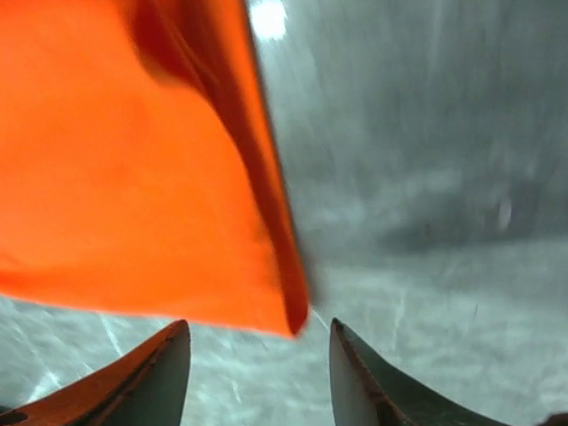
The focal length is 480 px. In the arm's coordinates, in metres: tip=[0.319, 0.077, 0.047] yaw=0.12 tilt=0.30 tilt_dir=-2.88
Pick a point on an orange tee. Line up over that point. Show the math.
Orange tee: pixel (77, 159)
Going straight down, the gripper lands at: (284, 262)
Offset right in the picture ~ -0.067 m
Offset up in the picture ~ 0.033 m
Picture right, in the arm's axes = (cos(yaw), sin(yaw)) = (cos(0.12), sin(0.12)) = (0.993, 0.120)
Picture up, in the arm's axes = (-sin(yaw), cos(yaw)) = (-0.120, 0.993)
Move = offset right * picture right + offset up * picture up = -0.067 * (0.993, 0.120) + 0.033 * (-0.120, 0.993) = (-0.070, 0.025) m
Target = tip + move = (0.319, 0.077) + (-0.070, 0.025) = (0.249, 0.102) m
Length of the move = sqrt((-0.070)**2 + 0.025**2) = 0.074 m
Lined up before moving (within 0.02 m)? 0.074 >= 0.02, so no
